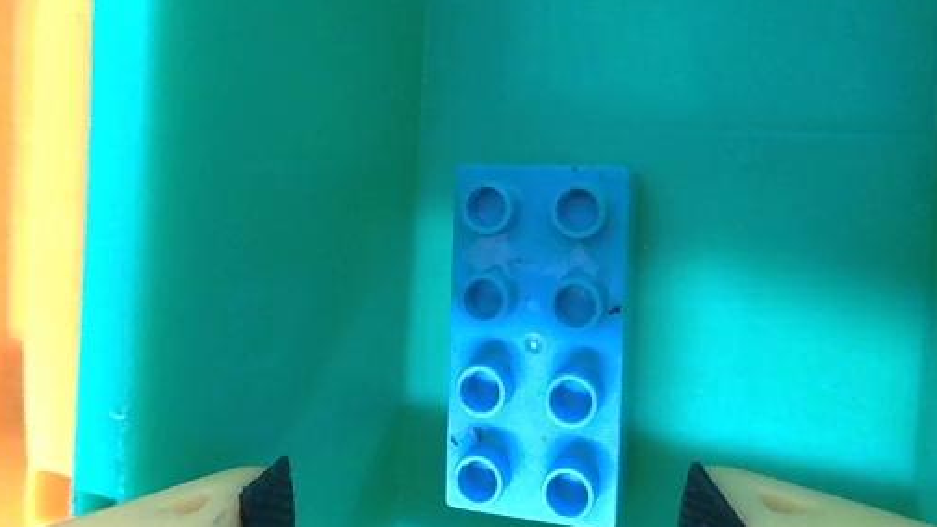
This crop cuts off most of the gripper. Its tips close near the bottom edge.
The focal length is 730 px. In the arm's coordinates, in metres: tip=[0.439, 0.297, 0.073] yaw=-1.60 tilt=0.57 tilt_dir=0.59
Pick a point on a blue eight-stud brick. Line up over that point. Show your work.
Blue eight-stud brick: pixel (537, 349)
Where the gripper would land: (558, 428)
Error right in the image ~ -0.004 m
Error up in the image ~ 0.014 m
Image right, in the arm's axes = (cos(yaw), sin(yaw)) = (cos(-1.60), sin(-1.60)) = (-0.029, -1.000)
Image up, in the arm's axes = (-sin(yaw), cos(yaw)) = (1.000, -0.029)
Move = error right * image right + error up * image up = -0.004 * (-0.029, -1.000) + 0.014 * (1.000, -0.029) = (0.014, 0.004) m
Target = tip + move = (0.439, 0.297) + (0.014, 0.004) = (0.453, 0.301) m
Distance to move = sqrt(0.014**2 + 0.004**2) = 0.015 m
Lined up to begin with (within 0.02 m)? 0.015 < 0.02, so yes
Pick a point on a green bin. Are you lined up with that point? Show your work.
Green bin: pixel (258, 145)
Where the gripper would land: (558, 428)
Error right in the image ~ -0.034 m
Error up in the image ~ 0.047 m
Image right, in the arm's axes = (cos(yaw), sin(yaw)) = (cos(-1.60), sin(-1.60)) = (-0.029, -1.000)
Image up, in the arm's axes = (-sin(yaw), cos(yaw)) = (1.000, -0.029)
Move = error right * image right + error up * image up = -0.034 * (-0.029, -1.000) + 0.047 * (1.000, -0.029) = (0.048, 0.033) m
Target = tip + move = (0.439, 0.297) + (0.048, 0.033) = (0.487, 0.330) m
Distance to move = sqrt(0.048**2 + 0.033**2) = 0.058 m
Lined up (within 0.02 m)? 0.058 >= 0.02, so no
